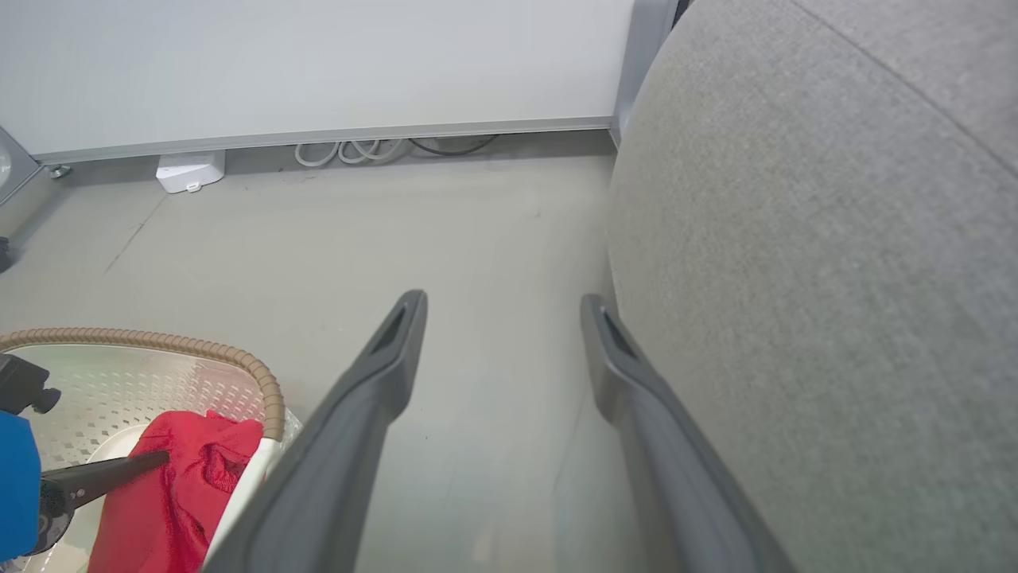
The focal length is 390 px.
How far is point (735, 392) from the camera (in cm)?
14.9
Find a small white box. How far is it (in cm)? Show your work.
Pixel: (189, 170)
Edges: (156, 175), (224, 169)
Size in pixels = sqrt((224 - 156)^2 + (175 - 169)^2) = 68 px
Real size: about 10.1 cm
Depth = focal length * real size / size in pixels = 390 * 10.1 / 68 = 57.9 cm
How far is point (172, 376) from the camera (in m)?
0.297
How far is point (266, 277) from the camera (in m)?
0.501
